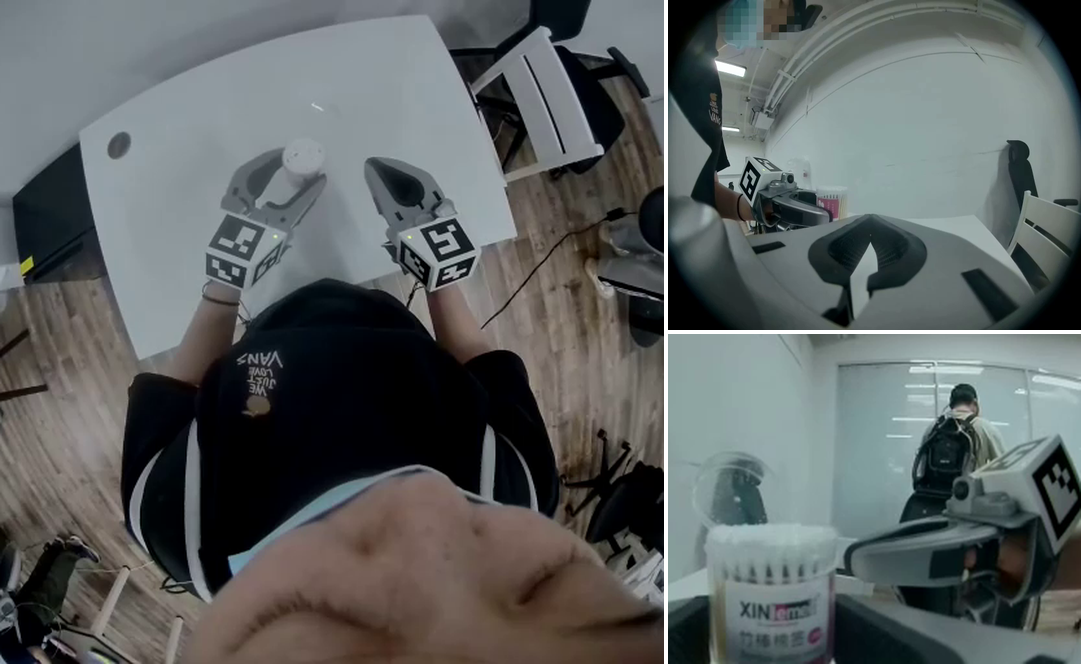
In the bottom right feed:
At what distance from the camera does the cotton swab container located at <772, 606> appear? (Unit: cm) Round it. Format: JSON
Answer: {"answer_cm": 6}
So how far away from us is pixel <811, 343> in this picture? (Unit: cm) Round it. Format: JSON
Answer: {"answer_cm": 240}
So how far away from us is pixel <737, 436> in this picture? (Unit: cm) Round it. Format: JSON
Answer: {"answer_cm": 105}
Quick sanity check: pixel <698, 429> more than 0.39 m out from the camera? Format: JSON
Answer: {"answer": true}
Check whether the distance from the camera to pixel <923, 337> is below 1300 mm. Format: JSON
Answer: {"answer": false}
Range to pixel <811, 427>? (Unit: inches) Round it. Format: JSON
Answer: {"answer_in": 96}
